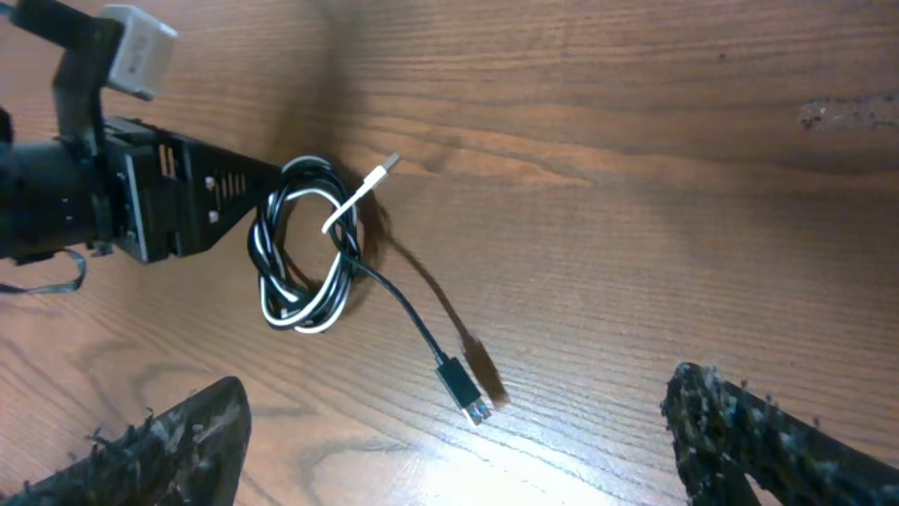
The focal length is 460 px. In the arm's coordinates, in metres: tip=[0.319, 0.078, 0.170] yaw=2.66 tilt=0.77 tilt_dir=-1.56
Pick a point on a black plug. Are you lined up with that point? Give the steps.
Black plug: at (464, 391)
Going straight down, the gripper lands at: (580, 382)
Offset right in the image ≈ -0.064 m
Offset up in the image ≈ -0.007 m
Image right, in the arm's axes = (cos(yaw), sin(yaw)) = (cos(2.66), sin(2.66)) = (-0.886, 0.463)
Image up, in the arm's axes = (-sin(yaw), cos(yaw)) = (-0.463, -0.886)
Move = offset right · image right + offset up · image up = -0.064 · (-0.886, 0.463) + (-0.007) · (-0.463, -0.886) = (0.060, -0.023) m
New position = tip + move = (0.319, 0.078) + (0.060, -0.023) = (0.379, 0.055) m
Distance to move = √(0.060² + (-0.023)²) = 0.064 m
Lined up (within 0.02 m)? 0.064 ≥ 0.02, so no
